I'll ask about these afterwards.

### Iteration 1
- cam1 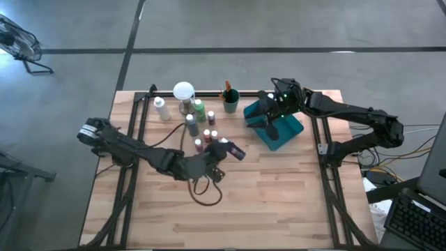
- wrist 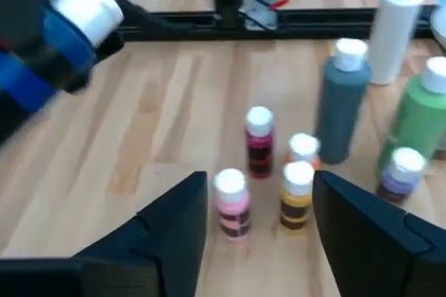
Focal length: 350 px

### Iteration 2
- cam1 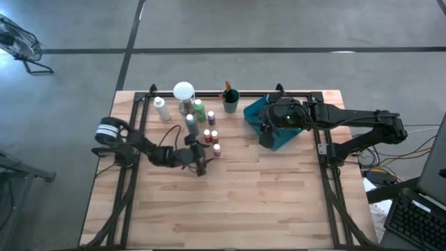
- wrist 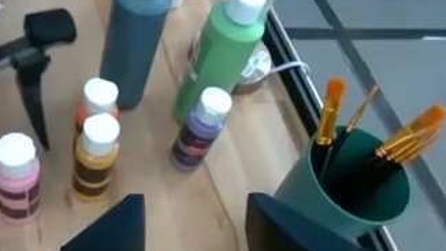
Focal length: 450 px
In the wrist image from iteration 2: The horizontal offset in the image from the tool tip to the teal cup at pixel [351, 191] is 5.9 in right.
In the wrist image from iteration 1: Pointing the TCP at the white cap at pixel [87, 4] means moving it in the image up.
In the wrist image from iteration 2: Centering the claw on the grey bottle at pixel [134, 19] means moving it 1.3 in left and 0.8 in up.
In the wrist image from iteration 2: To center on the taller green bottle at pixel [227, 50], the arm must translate right.
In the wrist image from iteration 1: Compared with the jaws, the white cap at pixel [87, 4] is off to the left.
